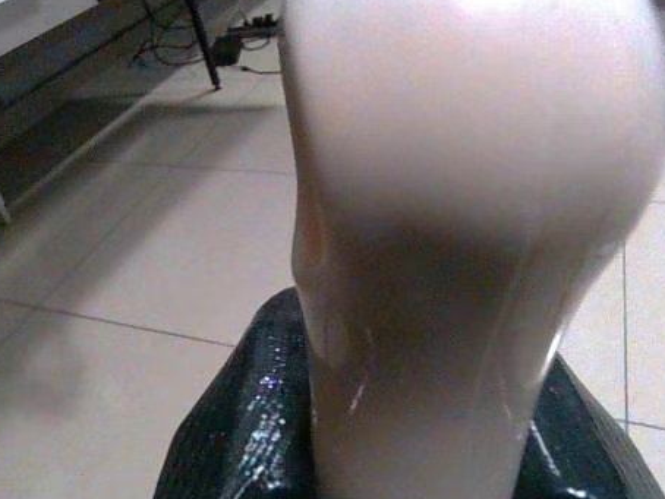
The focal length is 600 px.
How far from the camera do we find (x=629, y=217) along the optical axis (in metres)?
0.057

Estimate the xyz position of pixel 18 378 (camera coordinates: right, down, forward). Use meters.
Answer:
(-0.507, 0.208, 0.951)

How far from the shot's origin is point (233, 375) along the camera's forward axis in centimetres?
6.7

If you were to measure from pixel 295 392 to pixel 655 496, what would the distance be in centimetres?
3.7

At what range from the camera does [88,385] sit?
36.07 inches

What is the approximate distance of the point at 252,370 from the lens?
0.213ft

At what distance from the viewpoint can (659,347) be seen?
824 mm

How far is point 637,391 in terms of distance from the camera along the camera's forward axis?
0.785 m

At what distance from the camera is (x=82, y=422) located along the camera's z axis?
867 millimetres

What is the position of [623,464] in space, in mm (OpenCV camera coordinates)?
(29, 21, 58)

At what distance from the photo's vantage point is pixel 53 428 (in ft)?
2.845

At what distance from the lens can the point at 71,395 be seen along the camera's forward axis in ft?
2.976

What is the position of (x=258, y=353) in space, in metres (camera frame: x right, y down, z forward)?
(-0.008, 0.012, 0.067)

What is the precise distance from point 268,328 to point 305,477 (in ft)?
0.060
